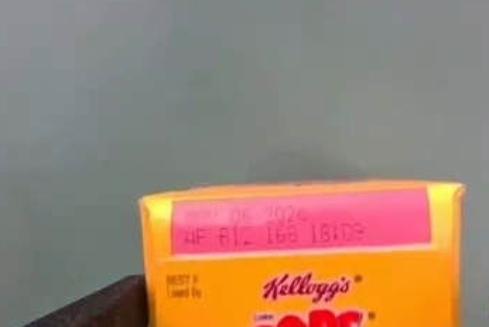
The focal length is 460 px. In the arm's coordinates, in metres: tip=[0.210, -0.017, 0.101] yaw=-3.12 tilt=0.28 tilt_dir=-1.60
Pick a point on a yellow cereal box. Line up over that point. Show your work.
Yellow cereal box: at (301, 272)
Where the gripper would land: (324, 295)
Offset right in the image ≈ -0.006 m
Offset up in the image ≈ 0.008 m
Image right, in the arm's axes = (cos(yaw), sin(yaw)) = (cos(-3.12), sin(-3.12)) = (-1.000, -0.022)
Image up, in the arm's axes = (-sin(yaw), cos(yaw)) = (0.022, -1.000)
Move = offset right · image right + offset up · image up = -0.006 · (-1.000, -0.022) + 0.008 · (0.022, -1.000) = (0.006, -0.008) m
New position = tip + move = (0.210, -0.017) + (0.006, -0.008) = (0.216, -0.025) m
Length of the move = √(0.006² + (-0.008)²) = 0.010 m
Already lined up (within 0.02 m)? 0.010 < 0.02, so yes
